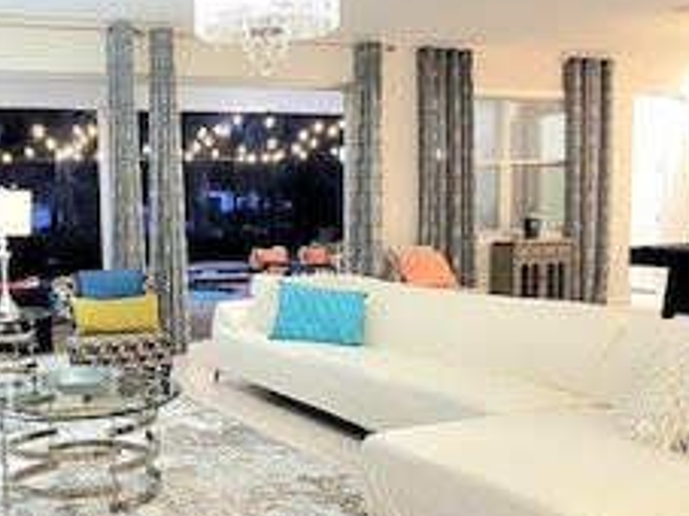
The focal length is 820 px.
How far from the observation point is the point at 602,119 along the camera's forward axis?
387 inches

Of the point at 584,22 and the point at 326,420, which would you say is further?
the point at 584,22

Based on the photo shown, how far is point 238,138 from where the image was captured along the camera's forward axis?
10952 millimetres

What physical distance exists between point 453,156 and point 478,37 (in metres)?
1.13

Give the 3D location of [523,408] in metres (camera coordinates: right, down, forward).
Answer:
(0.71, 0.64, 3.73)

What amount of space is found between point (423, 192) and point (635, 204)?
3.87 metres

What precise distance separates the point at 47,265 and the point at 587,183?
5.93 metres

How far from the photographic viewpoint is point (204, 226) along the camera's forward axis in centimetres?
1095

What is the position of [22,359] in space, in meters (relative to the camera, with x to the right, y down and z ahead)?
(-2.28, 0.72, 5.42)

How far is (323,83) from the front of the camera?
7.94m

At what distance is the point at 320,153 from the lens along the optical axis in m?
11.7

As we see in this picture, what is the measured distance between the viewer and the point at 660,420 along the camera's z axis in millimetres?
3057

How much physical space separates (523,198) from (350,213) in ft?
8.37

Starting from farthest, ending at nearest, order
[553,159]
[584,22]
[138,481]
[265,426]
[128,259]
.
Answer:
[553,159] → [584,22] → [128,259] → [265,426] → [138,481]

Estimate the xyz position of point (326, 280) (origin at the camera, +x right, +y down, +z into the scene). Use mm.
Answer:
(-167, 155, 5529)

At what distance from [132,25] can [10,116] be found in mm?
2703

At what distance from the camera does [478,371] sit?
443 centimetres

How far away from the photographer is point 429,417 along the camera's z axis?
392cm

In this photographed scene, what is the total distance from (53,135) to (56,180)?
0.52 metres

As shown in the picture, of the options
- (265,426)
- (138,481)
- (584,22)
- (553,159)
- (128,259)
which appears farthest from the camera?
(553,159)

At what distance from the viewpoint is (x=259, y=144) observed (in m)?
11.2

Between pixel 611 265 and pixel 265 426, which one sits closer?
pixel 265 426
